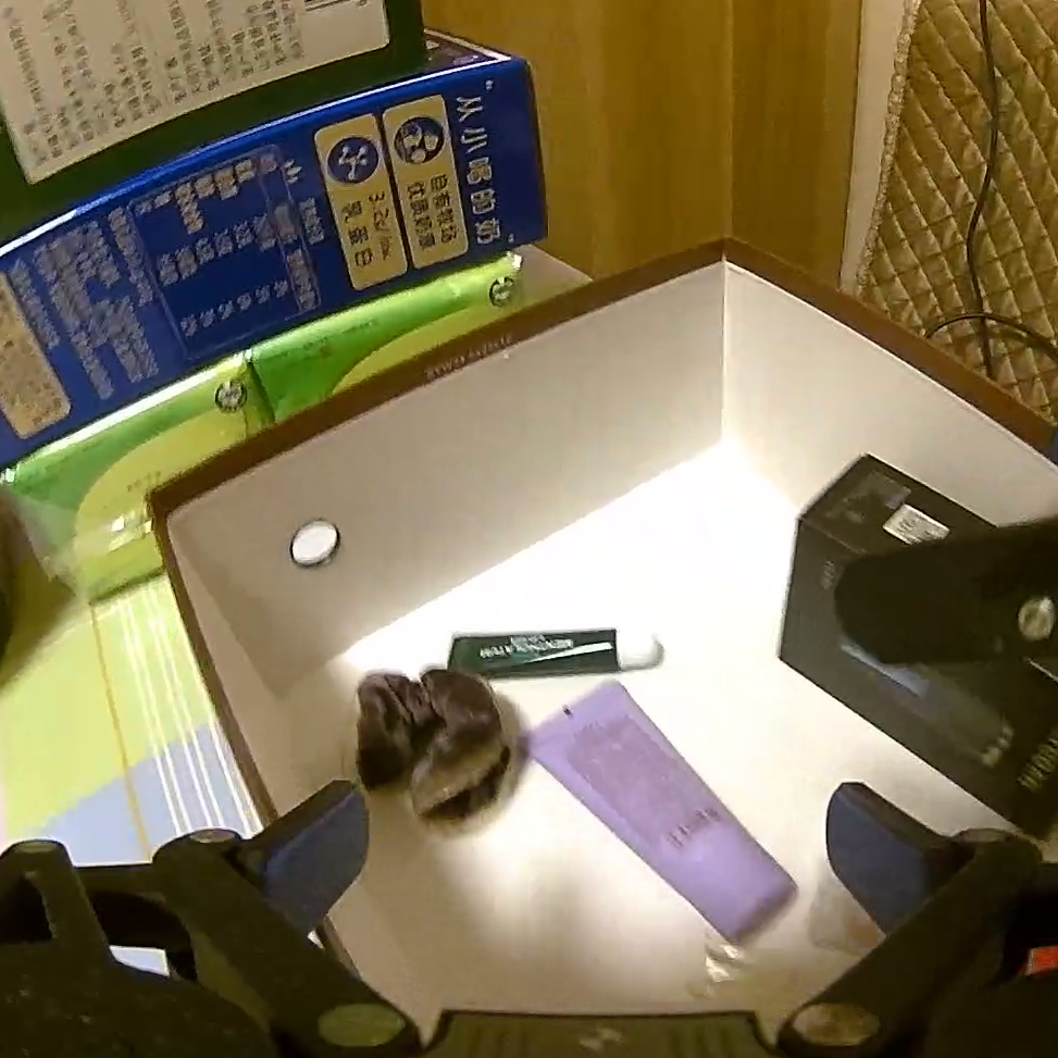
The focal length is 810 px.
Query: Given a maximum jaw aperture of 44 millimetres, is the purple tube too wide to be grasped between the jaws?
[A] Yes [B] No
Result: B
Query: If the camera stays put, does the black carton seen at (1017, 731) need to go right or left to end up horizontally centred?
[A] right [B] left
Result: B
Query: which way does the purple tube need to move to get to the black carton seen at (1017, 731)? left or right?
[A] left [B] right
Result: B
